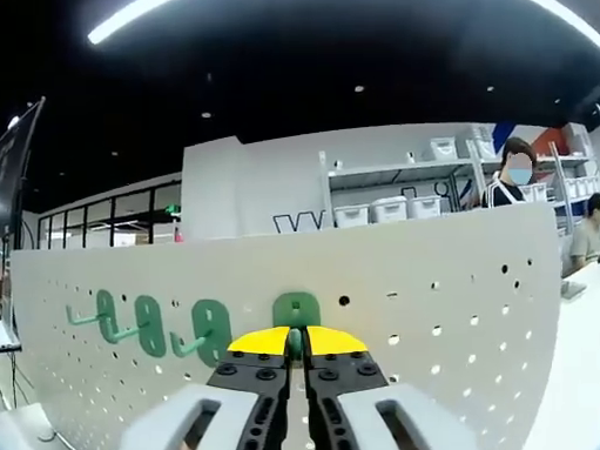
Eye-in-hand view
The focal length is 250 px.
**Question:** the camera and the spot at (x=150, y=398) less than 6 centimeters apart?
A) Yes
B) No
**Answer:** B) No

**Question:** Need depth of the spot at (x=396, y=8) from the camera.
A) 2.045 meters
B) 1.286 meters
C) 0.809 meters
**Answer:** B) 1.286 meters

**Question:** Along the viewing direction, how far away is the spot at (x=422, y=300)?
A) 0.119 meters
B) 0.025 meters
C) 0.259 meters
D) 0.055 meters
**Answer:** A) 0.119 meters

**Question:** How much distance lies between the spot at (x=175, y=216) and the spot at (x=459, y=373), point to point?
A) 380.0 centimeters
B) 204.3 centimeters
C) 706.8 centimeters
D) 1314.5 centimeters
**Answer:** A) 380.0 centimeters

